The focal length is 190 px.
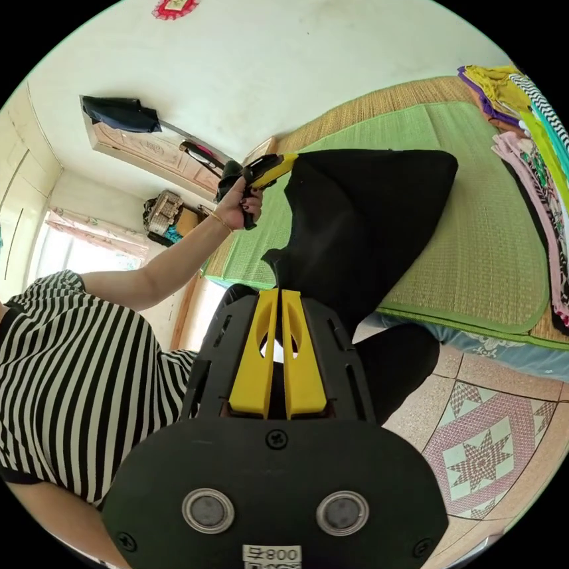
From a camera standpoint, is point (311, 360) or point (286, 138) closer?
point (311, 360)

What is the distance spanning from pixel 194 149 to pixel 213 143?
188 millimetres

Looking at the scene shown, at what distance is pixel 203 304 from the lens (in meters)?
3.120

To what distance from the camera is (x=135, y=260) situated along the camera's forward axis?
2.801 meters

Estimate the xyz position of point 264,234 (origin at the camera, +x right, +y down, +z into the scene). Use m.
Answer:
(-0.095, -0.245, 0.886)

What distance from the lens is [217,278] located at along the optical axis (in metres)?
1.107

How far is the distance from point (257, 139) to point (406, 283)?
1.471 meters

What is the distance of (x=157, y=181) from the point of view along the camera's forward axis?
6.828 ft

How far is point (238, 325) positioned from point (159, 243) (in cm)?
357.9

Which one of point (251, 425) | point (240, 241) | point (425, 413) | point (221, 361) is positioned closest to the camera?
point (251, 425)

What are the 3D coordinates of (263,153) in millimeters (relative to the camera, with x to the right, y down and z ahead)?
(-142, -932, 1137)

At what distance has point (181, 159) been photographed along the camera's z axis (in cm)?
163.6

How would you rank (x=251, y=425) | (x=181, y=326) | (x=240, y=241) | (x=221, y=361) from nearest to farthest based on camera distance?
(x=251, y=425), (x=221, y=361), (x=240, y=241), (x=181, y=326)

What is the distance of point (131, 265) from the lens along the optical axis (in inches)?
109.76

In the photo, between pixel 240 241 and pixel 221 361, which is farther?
pixel 240 241

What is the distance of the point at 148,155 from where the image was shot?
5.232 ft

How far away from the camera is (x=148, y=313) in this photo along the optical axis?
2.999m

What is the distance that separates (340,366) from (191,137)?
197.3 cm

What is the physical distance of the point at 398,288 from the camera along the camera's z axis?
37.0 cm

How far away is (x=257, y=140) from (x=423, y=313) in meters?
1.549

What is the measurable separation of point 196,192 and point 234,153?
1.201 metres

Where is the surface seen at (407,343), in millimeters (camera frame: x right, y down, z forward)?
(250, 115, 317)

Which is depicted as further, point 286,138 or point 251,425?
point 286,138
